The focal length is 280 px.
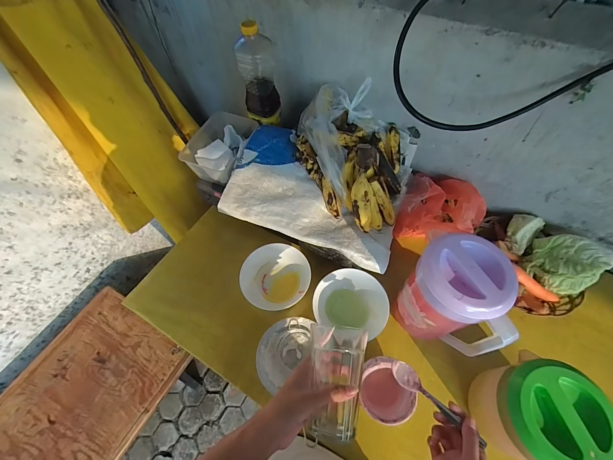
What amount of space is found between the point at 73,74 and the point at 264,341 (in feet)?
2.124

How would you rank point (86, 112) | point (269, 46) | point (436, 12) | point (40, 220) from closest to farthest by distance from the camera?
point (436, 12), point (269, 46), point (86, 112), point (40, 220)

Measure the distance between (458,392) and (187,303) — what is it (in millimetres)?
564

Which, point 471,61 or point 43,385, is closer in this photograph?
point 471,61

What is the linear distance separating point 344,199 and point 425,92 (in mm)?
248

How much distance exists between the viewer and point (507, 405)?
388 mm

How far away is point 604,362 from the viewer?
1.733 ft

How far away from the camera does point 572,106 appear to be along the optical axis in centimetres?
43.2

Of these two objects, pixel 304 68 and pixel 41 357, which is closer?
pixel 304 68

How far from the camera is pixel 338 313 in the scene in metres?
0.611

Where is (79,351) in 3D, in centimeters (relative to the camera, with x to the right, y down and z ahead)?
(-63.9, 34.1, 79.0)

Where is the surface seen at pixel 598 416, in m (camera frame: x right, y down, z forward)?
(0.380, 0.243, 0.366)

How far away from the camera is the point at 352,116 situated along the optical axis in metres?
0.547

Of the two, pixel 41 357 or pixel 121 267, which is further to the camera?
pixel 121 267

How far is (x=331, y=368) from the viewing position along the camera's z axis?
0.416 metres

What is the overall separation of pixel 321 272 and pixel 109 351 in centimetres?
67.4

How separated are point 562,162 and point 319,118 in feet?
1.458

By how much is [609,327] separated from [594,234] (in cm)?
18.3

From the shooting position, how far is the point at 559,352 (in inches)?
21.51

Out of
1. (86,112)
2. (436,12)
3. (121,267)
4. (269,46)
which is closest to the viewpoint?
(436,12)

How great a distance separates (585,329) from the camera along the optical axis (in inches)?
21.50

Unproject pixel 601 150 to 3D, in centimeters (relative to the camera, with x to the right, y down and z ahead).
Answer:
(48.1, -12.9, 45.9)

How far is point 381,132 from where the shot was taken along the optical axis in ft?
1.969
